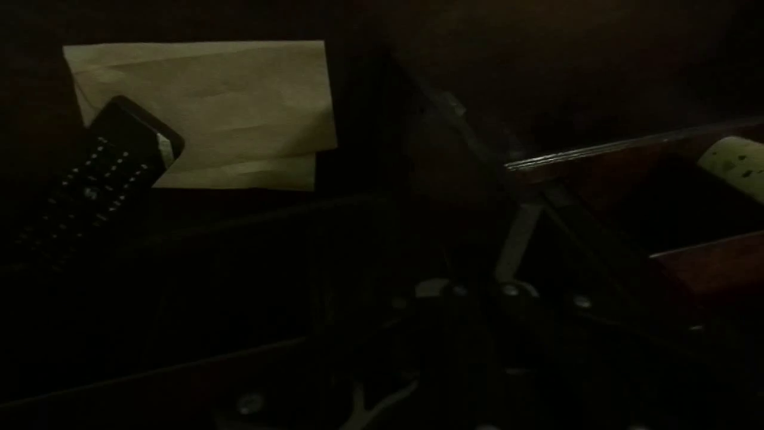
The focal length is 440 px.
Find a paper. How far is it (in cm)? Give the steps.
Position in the image: (237, 93)
Opposite edges: (200, 43), (200, 187)
Apparent size = 187 - 43 = 144 px
Actual size ≈ 11.2 cm
Distance from the camera = focal length * actual size / apparent size = 440 * 11.2 / 144 = 34.2 cm
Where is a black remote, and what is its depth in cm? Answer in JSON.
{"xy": [133, 145], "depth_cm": 30.3}
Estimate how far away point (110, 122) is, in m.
0.29
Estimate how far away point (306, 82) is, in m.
0.32
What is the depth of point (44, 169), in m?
0.32
